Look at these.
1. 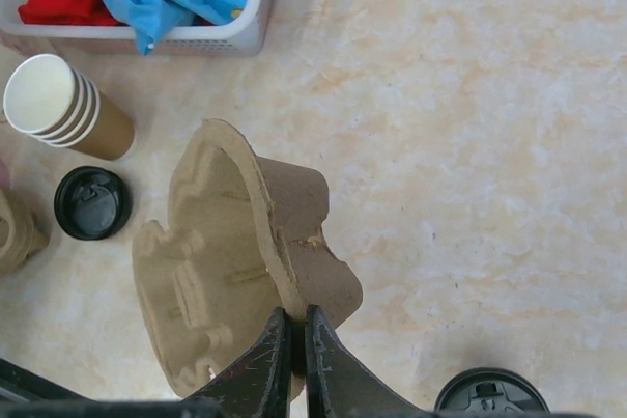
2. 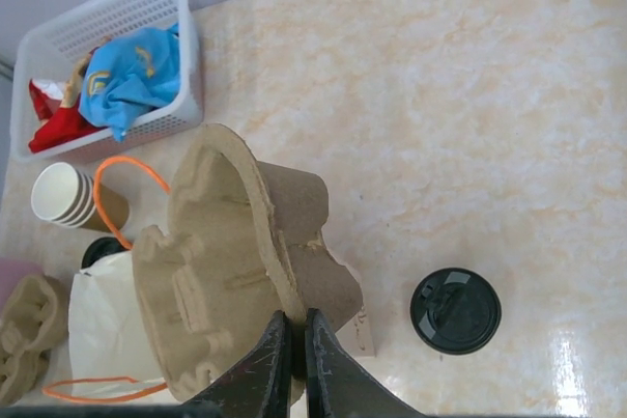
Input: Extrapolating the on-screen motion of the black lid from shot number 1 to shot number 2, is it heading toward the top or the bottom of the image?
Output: The bottom.
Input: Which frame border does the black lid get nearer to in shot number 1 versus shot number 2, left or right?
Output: Left.
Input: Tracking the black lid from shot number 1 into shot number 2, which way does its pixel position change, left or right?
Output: Right.
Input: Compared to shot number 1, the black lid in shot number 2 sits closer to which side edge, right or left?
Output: Right.
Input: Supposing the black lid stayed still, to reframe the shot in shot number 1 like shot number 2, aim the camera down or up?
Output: Up.
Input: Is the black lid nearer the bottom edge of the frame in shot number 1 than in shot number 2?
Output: No.
